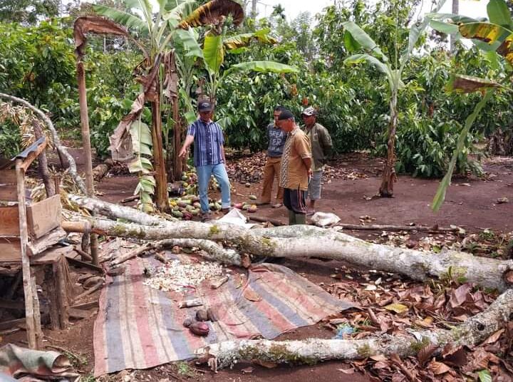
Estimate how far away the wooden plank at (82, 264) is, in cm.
452.7
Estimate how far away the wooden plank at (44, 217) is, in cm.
316.0
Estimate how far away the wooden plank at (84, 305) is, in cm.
389.3
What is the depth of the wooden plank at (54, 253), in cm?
342.2
